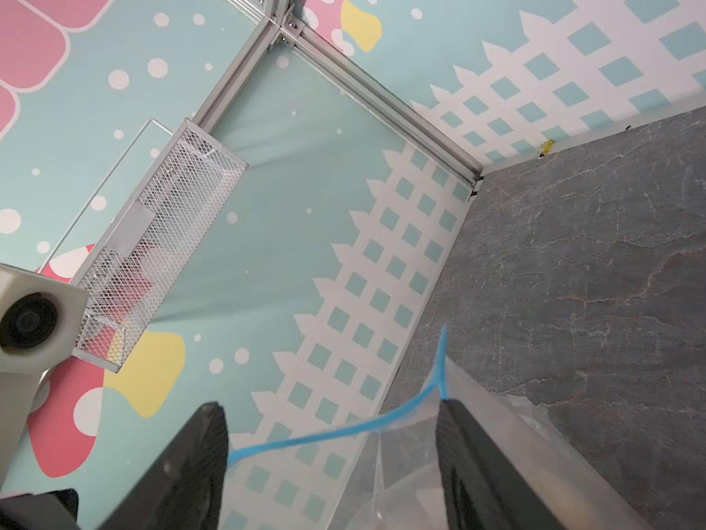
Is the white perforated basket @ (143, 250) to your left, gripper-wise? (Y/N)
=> Y
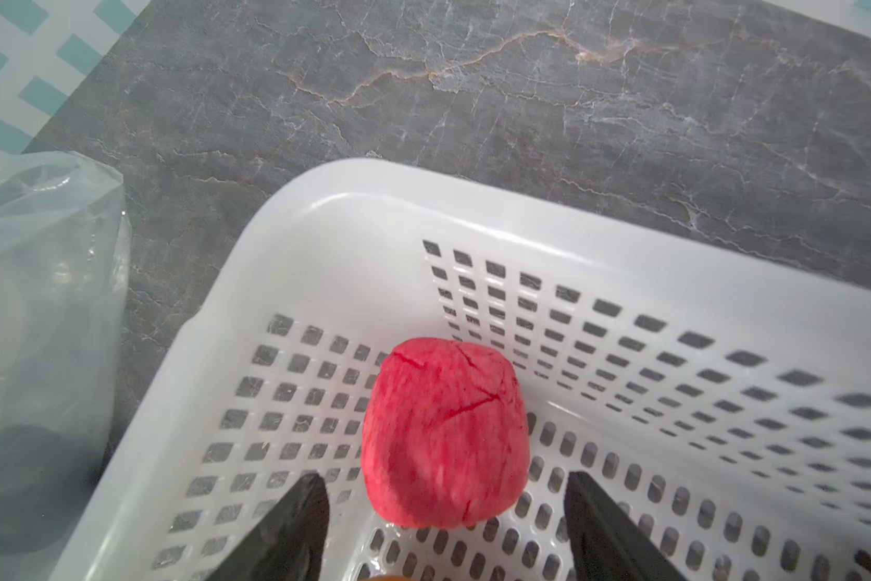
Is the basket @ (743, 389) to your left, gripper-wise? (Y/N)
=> N
